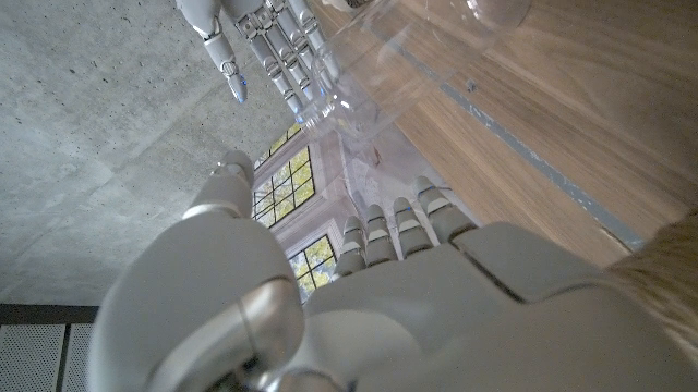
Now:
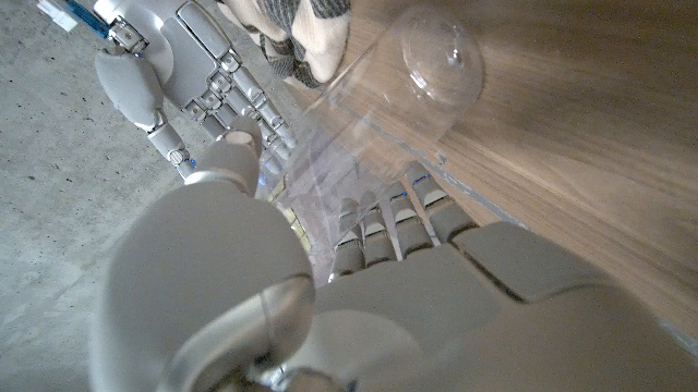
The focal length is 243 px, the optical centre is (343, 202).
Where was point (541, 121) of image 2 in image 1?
[575, 22]
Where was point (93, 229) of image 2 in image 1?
[124, 134]
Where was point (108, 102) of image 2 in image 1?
[145, 4]
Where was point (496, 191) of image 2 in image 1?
[517, 117]
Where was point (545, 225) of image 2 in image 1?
[555, 149]
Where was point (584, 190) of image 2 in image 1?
[598, 98]
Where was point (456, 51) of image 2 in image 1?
out of view
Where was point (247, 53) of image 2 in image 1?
out of view
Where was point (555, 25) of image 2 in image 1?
out of view
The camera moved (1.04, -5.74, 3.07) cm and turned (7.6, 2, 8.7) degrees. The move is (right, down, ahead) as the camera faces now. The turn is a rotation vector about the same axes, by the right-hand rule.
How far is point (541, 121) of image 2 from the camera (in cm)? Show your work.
Match in image 1: (575, 22)
Lens distortion: small, but non-square pixels can throw off triangulation
Estimated depth: about 13.1 cm
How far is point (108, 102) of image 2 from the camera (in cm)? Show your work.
Match in image 1: (145, 4)
Lens distortion: small, but non-square pixels can throw off triangulation
Estimated depth: about 56.3 cm
